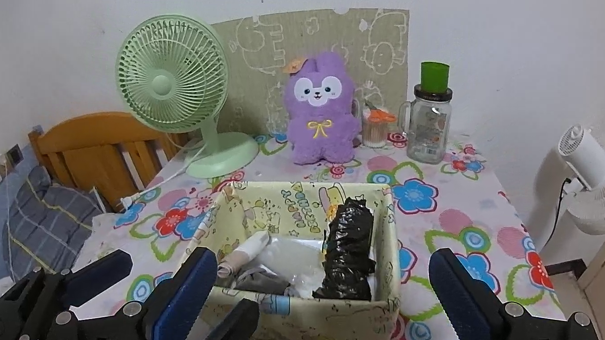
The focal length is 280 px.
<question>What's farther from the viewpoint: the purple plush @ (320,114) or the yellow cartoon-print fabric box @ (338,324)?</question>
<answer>purple plush</answer>
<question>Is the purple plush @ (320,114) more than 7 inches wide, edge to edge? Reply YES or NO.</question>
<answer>NO</answer>
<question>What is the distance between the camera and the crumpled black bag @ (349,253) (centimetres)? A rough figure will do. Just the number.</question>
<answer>25</answer>
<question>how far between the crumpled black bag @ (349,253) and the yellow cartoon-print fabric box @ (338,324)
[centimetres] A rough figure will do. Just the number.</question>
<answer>7</answer>
